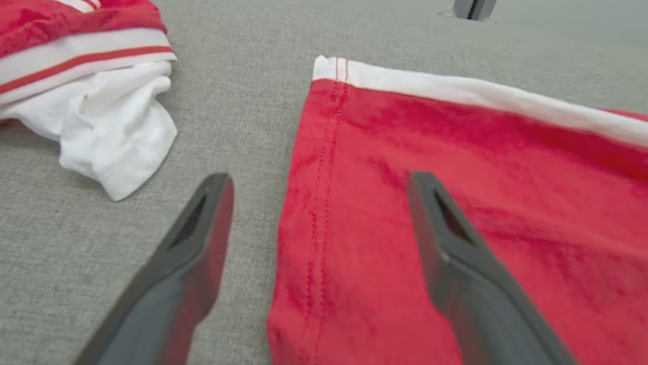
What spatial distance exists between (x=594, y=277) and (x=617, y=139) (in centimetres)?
6.4

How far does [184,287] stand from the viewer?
0.078m

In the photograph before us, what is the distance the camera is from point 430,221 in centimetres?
8.5

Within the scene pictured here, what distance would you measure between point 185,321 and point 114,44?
0.530 ft

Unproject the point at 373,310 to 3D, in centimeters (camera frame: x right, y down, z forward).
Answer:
(1.7, 4.4, 15.3)

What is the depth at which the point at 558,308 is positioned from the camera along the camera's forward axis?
0.161 metres

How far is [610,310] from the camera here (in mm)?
161

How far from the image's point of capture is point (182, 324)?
77 mm

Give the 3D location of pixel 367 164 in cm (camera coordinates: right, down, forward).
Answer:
(1.9, -0.8, 19.4)

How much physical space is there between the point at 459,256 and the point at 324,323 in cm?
8.3

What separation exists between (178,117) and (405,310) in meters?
0.147

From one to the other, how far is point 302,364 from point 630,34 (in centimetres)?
83.1

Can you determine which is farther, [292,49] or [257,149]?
[292,49]

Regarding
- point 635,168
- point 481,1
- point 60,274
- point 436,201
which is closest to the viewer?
point 436,201

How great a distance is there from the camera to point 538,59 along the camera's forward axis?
1.081ft

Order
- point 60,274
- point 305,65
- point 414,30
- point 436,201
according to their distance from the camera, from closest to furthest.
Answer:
1. point 436,201
2. point 60,274
3. point 305,65
4. point 414,30

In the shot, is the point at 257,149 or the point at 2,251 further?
the point at 257,149

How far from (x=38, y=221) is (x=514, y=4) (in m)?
0.737

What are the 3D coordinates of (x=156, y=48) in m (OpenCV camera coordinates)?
(-0.087, -0.069, 0.223)

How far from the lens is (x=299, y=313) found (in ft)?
0.493

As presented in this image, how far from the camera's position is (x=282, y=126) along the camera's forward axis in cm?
22.8

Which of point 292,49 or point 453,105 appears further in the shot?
point 292,49

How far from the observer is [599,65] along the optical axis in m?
0.339
